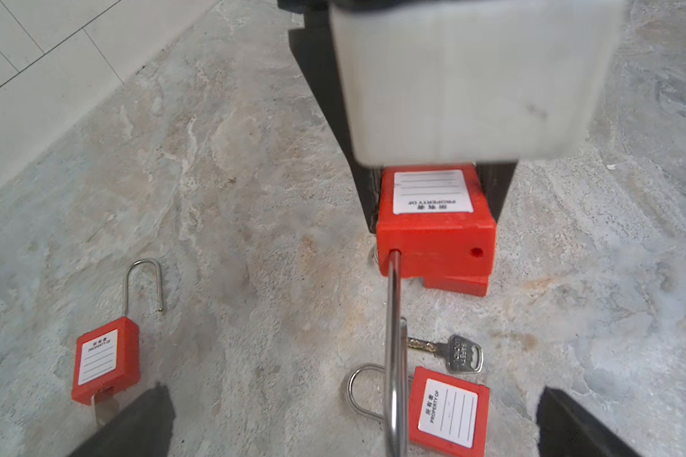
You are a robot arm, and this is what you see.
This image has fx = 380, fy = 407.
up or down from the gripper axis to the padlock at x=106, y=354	Down.
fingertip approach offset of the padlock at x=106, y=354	14 cm.
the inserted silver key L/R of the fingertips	Right.
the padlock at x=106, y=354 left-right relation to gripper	Left.
